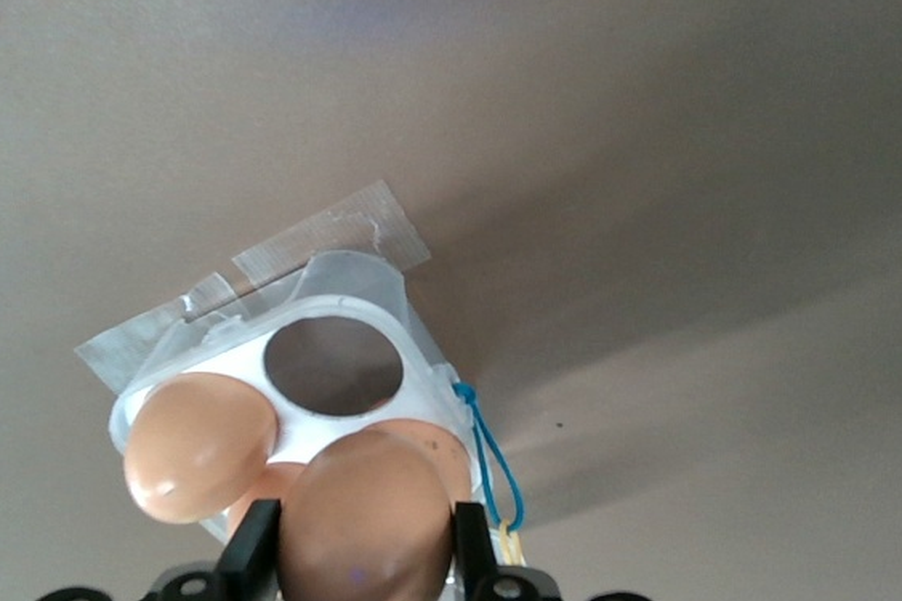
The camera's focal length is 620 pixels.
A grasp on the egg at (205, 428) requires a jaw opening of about 3.9 centimeters.
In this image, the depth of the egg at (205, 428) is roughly 17.4 centimeters.
